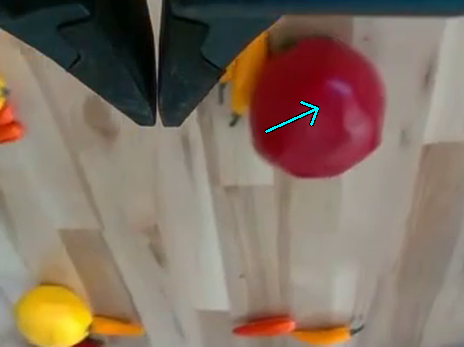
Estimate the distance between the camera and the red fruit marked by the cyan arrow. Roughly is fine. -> It's about 8 in away.
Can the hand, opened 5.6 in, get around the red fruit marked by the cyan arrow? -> yep
